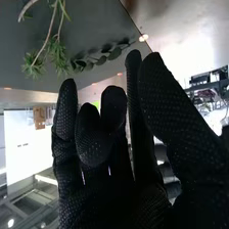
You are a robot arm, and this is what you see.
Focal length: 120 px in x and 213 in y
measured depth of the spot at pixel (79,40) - 0.156 meters
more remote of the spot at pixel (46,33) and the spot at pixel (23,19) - the spot at pixel (46,33)
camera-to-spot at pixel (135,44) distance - 0.187 meters
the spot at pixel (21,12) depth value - 0.108 meters
